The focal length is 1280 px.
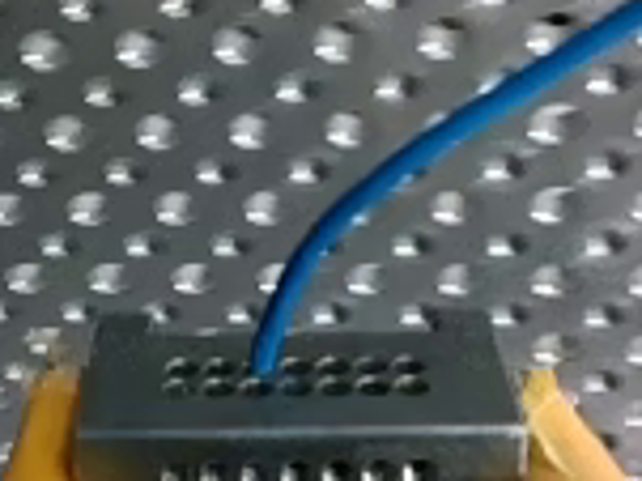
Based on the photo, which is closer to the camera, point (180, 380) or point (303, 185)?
point (180, 380)

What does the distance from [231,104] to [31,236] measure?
62mm

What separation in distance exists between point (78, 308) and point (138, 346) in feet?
0.588

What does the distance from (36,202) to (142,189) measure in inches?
1.00

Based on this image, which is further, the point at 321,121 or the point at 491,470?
the point at 321,121

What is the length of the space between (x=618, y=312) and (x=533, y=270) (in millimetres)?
22

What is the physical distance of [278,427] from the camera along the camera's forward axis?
0.117m

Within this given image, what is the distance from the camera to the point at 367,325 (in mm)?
293

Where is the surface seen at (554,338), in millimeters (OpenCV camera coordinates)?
(52, 22, 290)

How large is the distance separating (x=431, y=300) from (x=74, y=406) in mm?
168

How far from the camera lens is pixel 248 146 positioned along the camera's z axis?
10.45 inches

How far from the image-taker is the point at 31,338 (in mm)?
310

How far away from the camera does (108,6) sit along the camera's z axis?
248 mm

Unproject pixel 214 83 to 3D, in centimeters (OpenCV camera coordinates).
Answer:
(-2.1, -3.2, 25.7)

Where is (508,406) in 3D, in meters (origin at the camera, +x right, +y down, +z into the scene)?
(0.017, 0.016, 0.120)

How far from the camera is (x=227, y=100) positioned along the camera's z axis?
25.9 centimetres

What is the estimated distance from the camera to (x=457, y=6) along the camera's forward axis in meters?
0.240

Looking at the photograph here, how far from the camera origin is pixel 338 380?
0.124 meters

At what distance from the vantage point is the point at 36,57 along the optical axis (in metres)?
0.258

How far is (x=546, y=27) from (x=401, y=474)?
140 millimetres

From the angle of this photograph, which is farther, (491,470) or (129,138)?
(129,138)
